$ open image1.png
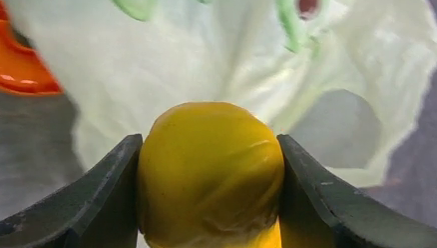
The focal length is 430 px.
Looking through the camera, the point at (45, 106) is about 12 in away.
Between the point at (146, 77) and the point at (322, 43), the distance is 9 in.
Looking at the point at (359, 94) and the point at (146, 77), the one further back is the point at (359, 94).
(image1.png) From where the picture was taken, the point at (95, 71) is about 9 in away.
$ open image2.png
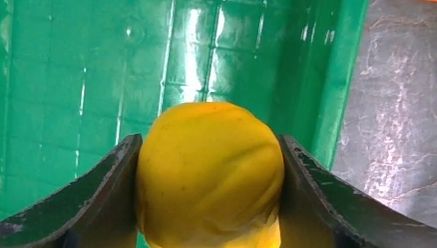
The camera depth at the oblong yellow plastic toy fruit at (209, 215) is 5 in.
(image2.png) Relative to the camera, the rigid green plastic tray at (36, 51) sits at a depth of 11 in.
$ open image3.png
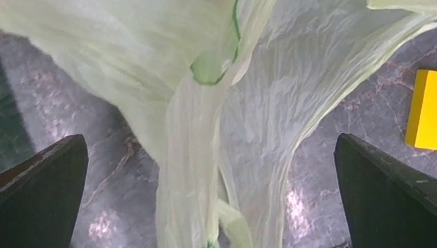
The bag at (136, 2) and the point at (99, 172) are 5 in apart.
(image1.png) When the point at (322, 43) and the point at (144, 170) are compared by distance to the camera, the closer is the point at (144, 170).
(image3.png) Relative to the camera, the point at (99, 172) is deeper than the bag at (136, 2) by 4 in.
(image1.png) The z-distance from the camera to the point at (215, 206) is 4 in.
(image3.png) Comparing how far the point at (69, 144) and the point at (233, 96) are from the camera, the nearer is the point at (69, 144).
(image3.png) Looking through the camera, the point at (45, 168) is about 4 in away.
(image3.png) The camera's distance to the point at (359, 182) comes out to 5 in.
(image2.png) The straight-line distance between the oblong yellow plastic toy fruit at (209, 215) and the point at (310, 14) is 6 in.
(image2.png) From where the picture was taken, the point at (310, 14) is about 10 in away.
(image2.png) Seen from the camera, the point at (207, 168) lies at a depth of 5 in.
